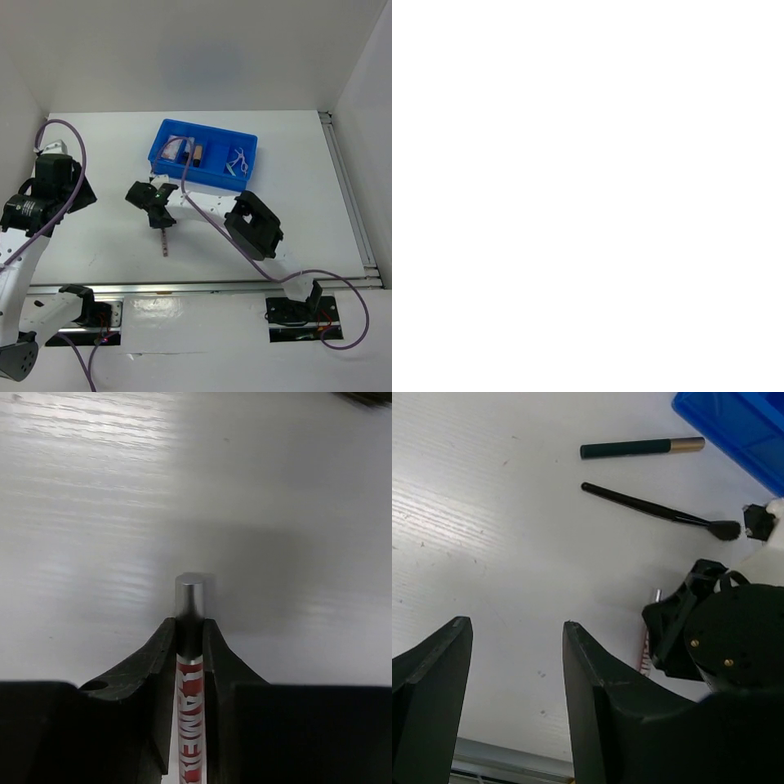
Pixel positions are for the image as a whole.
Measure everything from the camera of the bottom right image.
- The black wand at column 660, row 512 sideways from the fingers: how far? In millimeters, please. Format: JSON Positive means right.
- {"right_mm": 139}
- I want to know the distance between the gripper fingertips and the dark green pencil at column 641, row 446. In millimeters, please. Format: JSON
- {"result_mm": 308}
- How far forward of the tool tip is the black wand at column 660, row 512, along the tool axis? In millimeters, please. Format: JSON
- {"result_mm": 233}
